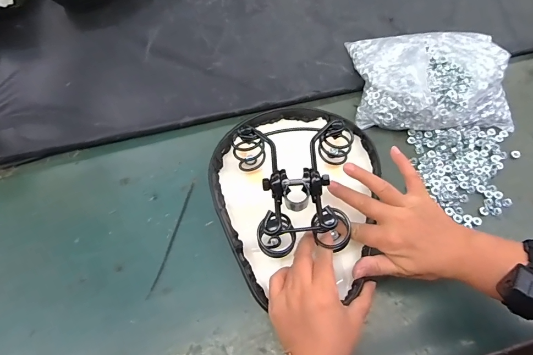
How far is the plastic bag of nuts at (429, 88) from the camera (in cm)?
54.7
